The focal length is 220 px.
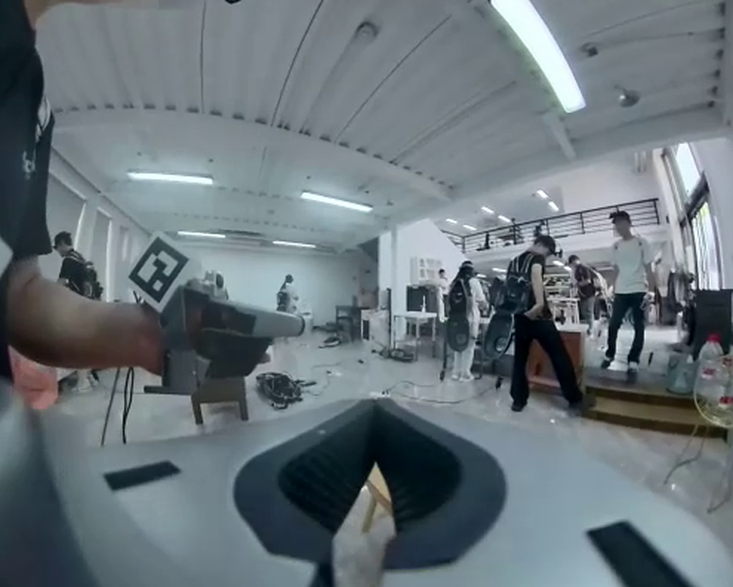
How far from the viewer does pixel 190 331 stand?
0.18m

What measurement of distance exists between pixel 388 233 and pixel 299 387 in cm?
398.7

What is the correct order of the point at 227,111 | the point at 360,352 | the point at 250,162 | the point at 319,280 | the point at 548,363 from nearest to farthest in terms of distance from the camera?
the point at 227,111 < the point at 548,363 < the point at 250,162 < the point at 360,352 < the point at 319,280

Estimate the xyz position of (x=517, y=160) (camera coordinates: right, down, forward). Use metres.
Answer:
(2.014, -1.772, 2.337)

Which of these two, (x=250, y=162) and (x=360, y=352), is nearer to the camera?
(x=250, y=162)

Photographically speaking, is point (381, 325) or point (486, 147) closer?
point (486, 147)

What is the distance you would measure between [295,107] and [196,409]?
111.52 inches

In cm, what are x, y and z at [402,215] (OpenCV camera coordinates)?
(73.7, -162.5, 444.3)

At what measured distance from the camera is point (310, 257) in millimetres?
6154

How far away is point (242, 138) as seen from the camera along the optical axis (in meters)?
1.94

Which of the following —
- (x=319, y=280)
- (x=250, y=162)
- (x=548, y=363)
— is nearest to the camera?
(x=548, y=363)

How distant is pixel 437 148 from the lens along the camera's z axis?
7.781 ft

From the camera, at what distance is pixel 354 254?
20.864 ft

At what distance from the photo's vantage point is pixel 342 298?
21.045ft

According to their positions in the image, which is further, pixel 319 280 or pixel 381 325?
pixel 319 280

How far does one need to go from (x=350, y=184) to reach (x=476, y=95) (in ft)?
7.45

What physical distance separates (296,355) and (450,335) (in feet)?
9.15

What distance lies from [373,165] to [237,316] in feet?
9.76

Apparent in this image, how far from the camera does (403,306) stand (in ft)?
15.72

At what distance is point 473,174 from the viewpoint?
285.5cm

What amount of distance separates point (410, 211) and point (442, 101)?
2.60 meters

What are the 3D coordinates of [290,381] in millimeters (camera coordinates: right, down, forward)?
(-879, 1025, 2437)

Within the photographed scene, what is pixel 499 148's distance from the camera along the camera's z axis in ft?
7.15
